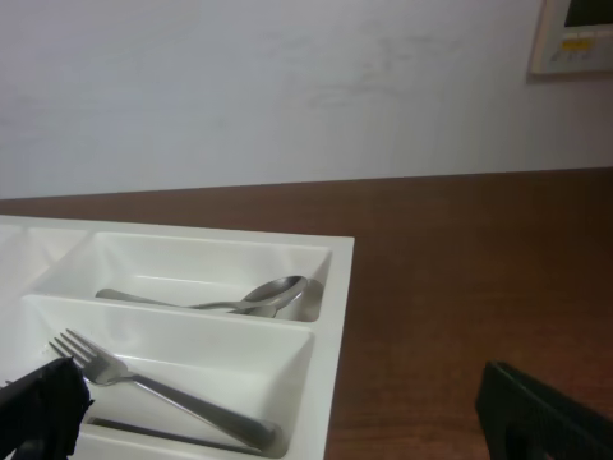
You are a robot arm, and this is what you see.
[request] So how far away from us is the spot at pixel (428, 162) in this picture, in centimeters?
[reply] I'd say 63.5 centimeters.
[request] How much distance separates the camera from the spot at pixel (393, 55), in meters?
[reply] Close to 0.566 meters.
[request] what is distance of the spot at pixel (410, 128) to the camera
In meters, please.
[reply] The spot at pixel (410, 128) sits about 0.611 meters away.
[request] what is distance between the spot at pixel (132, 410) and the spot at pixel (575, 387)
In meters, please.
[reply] They're about 0.311 meters apart.
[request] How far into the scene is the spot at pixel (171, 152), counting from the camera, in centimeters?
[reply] Looks like 59.4 centimeters.
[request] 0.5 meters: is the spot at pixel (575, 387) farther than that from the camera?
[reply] no
